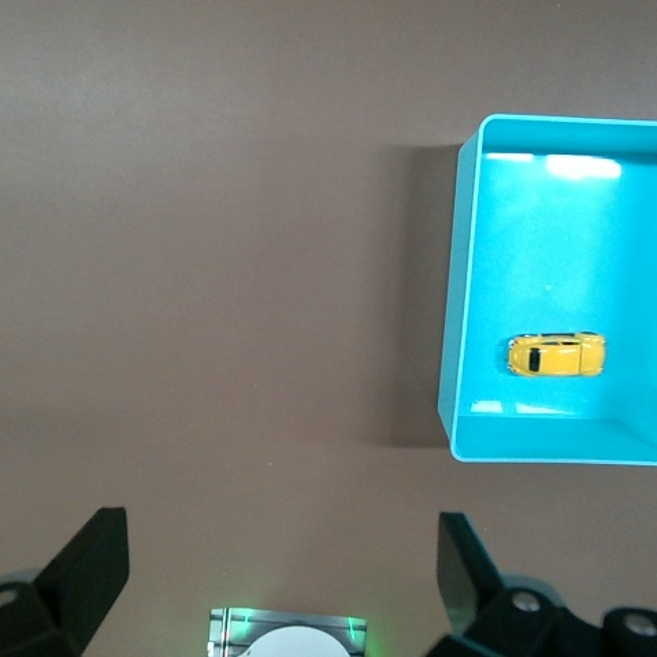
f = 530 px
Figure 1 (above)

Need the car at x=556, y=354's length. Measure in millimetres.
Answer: 102
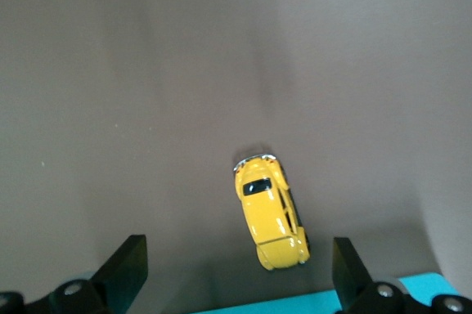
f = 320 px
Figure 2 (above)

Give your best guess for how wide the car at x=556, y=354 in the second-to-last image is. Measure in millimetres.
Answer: 44
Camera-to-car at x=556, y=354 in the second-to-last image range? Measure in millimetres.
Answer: 559
